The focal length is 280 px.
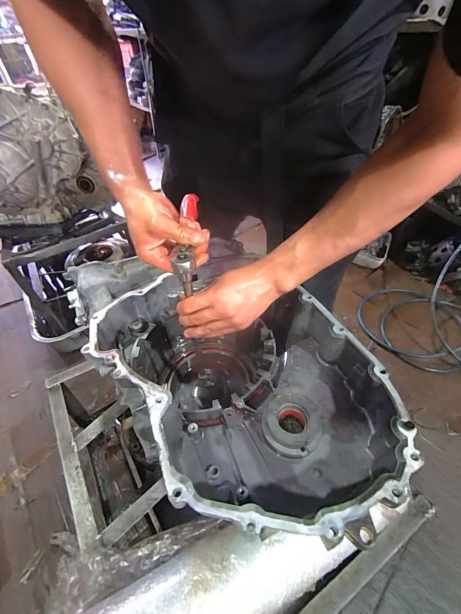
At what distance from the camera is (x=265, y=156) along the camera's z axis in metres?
0.417

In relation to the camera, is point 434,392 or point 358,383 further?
point 434,392

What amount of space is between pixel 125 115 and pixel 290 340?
44.8 centimetres

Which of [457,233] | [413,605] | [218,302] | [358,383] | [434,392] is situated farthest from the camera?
[457,233]

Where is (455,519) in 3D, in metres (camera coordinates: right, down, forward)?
(0.596, 0.564, 0.730)

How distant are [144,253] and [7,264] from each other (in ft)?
2.545

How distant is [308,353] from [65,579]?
506 millimetres

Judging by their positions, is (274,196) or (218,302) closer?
(218,302)

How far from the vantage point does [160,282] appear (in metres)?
0.547

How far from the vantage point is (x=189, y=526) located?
44.0 centimetres

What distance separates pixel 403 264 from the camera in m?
1.415

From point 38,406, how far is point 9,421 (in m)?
0.093

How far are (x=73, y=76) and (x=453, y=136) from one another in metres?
0.391

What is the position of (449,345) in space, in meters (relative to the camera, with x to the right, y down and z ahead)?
(0.826, 0.147, 1.039)

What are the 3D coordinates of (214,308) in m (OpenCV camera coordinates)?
(-0.021, 0.001, 0.358)

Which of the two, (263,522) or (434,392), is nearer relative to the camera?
(263,522)

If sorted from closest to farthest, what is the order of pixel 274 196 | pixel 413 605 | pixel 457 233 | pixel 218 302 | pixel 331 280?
pixel 218 302 → pixel 274 196 → pixel 331 280 → pixel 413 605 → pixel 457 233

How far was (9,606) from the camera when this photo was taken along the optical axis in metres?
0.647

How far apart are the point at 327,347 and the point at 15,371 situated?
3.806 feet

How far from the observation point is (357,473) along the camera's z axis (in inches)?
13.67

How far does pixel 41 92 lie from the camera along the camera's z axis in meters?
0.764

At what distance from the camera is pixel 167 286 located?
55.8 cm

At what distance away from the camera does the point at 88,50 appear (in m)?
0.303
